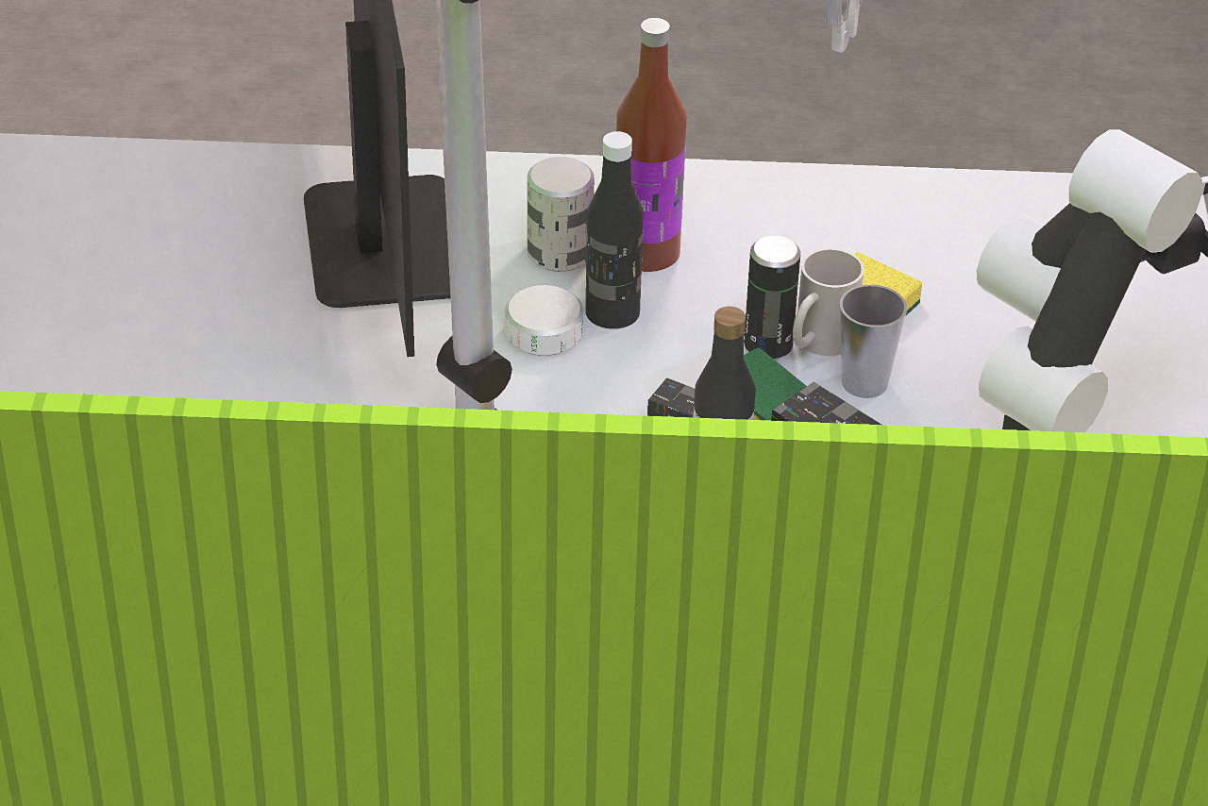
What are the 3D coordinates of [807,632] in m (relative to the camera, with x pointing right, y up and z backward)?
(0.158, -0.178, -2.115)

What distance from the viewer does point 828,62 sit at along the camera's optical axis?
477.7 cm

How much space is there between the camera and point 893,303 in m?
2.861

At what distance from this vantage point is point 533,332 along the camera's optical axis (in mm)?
2909

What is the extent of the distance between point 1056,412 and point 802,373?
413 mm

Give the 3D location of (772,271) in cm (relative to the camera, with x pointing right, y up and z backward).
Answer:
(17.6, 13.7, -284.8)

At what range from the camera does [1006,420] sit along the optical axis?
264.4 cm

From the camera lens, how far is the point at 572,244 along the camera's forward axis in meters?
3.013

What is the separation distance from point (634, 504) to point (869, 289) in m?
0.893

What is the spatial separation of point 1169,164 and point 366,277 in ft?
3.053

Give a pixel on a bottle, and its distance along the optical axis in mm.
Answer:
[656, 147], 2930 mm

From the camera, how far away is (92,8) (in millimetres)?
4858

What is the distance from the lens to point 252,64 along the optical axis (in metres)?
4.738

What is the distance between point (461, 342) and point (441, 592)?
0.635 metres

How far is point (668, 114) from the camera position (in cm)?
291.8

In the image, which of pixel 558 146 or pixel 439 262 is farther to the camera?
pixel 558 146

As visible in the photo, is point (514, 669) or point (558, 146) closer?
point (514, 669)

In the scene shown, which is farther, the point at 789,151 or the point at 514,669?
the point at 789,151
